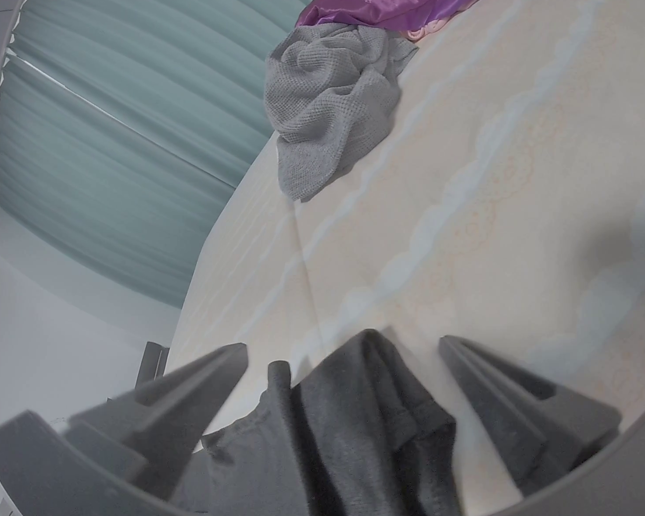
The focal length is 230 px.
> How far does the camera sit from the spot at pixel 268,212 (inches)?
That's 13.8 inches.
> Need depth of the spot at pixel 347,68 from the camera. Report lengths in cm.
Roughly 15.4 centimetres from the viewpoint.
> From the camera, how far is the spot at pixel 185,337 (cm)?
56.4 centimetres from the camera.
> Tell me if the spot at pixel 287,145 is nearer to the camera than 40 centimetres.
Yes
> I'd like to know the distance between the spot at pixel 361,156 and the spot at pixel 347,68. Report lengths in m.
~0.081 metres
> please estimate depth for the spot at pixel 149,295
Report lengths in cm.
Maybe 221.2 centimetres.
